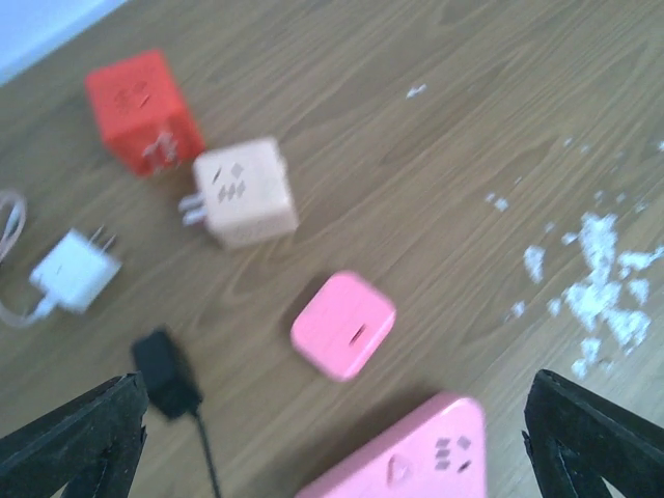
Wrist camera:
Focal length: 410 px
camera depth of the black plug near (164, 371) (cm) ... 24.5
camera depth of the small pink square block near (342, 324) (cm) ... 28.7
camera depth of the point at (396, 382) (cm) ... 29.1
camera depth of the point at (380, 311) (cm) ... 28.9
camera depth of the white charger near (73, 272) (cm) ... 28.8
